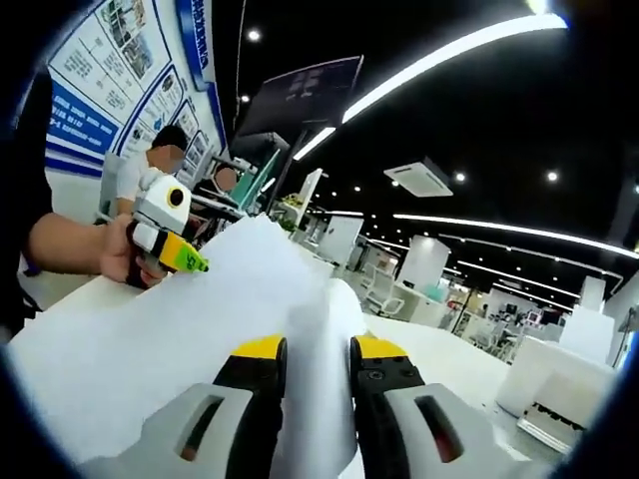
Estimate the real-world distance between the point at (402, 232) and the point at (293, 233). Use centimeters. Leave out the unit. 341
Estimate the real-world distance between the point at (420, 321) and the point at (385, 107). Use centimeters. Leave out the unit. 335
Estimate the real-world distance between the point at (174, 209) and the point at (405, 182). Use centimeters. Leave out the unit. 368
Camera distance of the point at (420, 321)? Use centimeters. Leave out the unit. 307
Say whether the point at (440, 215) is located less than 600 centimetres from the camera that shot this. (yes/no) Yes
